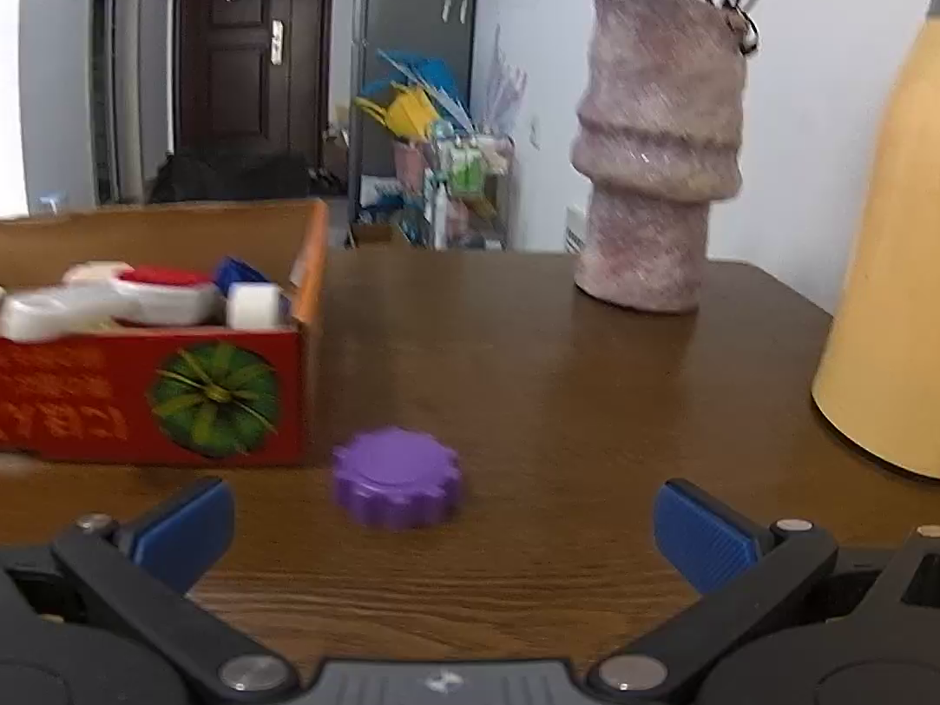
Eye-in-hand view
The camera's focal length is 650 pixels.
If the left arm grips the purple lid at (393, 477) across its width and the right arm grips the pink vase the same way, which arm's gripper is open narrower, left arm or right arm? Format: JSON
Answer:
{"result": "left arm"}
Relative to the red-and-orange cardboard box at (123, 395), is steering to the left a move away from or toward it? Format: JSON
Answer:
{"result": "toward"}
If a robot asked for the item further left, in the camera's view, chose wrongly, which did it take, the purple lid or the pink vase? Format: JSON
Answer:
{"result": "the pink vase"}
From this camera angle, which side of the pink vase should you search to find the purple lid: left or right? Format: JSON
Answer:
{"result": "left"}
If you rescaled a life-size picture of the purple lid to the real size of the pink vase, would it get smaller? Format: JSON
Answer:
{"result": "no"}
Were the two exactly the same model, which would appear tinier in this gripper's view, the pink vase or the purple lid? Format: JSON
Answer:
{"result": "the pink vase"}
